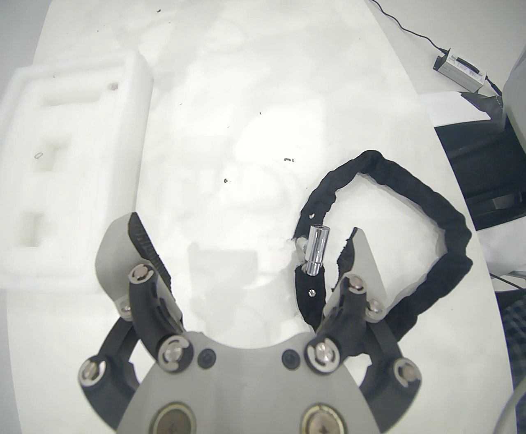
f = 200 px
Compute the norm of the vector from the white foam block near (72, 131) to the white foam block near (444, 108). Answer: 0.909 m
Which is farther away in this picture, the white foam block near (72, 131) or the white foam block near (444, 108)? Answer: the white foam block near (444, 108)
